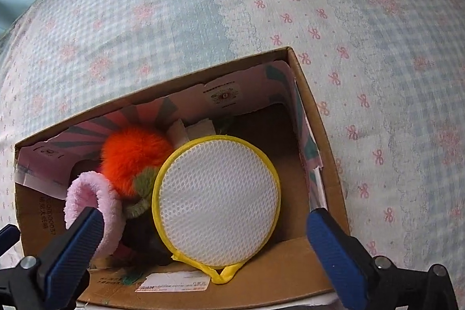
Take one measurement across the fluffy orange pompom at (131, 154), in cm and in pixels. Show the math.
Real size ≈ 5.9 cm
Edges: (109, 180), (153, 130)
Apparent size = sqrt((153 - 109)^2 + (180 - 130)^2) = 67 px
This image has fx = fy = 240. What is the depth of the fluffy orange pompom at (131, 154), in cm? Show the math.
Distance = focal length * real size / apparent size = 240 * 5.9 / 67 = 21.1 cm
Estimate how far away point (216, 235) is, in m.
0.18
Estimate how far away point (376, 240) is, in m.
0.18
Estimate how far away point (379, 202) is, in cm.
18.7
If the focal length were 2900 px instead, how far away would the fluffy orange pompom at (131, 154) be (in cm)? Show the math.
Distance = focal length * real size / apparent size = 2900 * 5.9 / 67 = 255.4 cm
